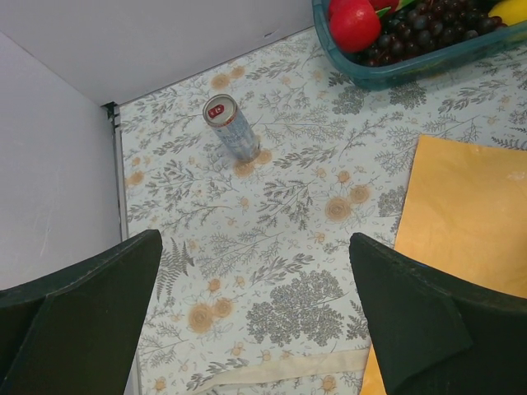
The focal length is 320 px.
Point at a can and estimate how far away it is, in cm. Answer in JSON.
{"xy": [224, 117], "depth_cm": 46.2}
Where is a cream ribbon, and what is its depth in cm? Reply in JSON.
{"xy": [341, 361], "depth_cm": 44.4}
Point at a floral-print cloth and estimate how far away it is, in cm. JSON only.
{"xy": [255, 287], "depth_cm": 50.9}
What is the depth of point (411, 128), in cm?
51.6
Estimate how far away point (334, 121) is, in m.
0.558
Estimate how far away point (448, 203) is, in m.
0.465
